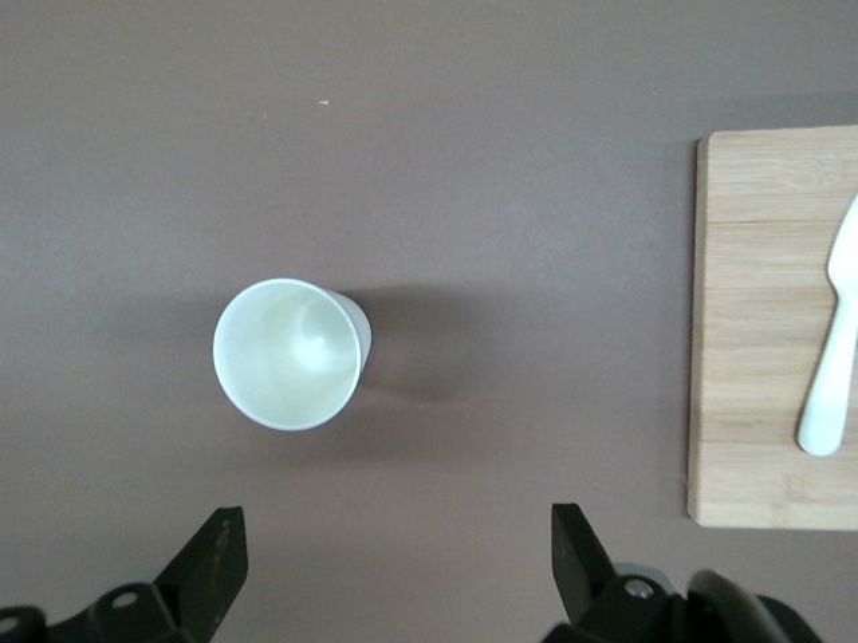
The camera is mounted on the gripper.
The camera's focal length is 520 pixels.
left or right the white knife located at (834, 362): right
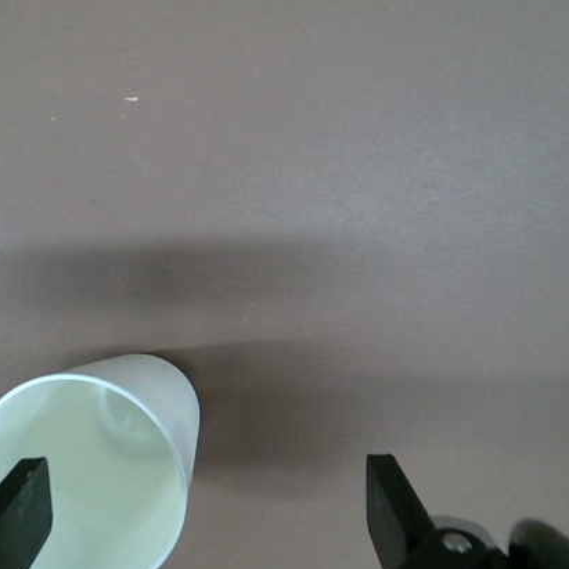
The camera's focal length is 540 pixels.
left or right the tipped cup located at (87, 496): left
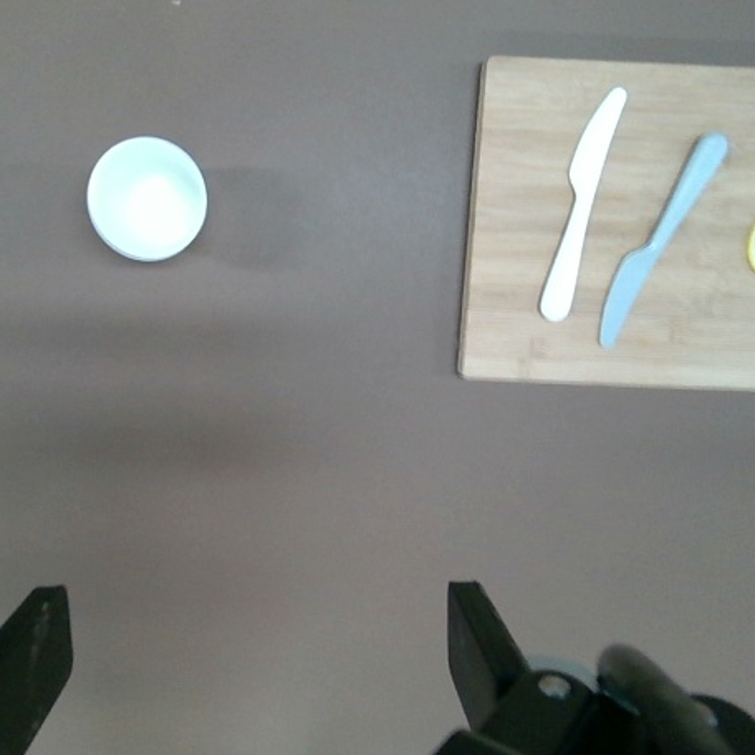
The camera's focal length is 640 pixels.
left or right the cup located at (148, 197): left
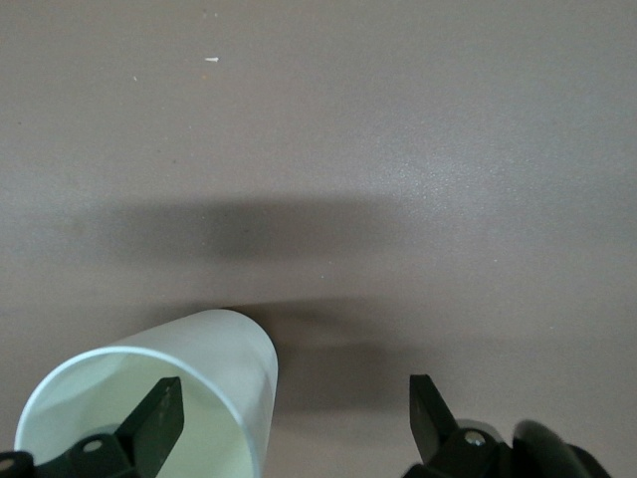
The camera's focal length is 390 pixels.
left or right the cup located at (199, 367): left
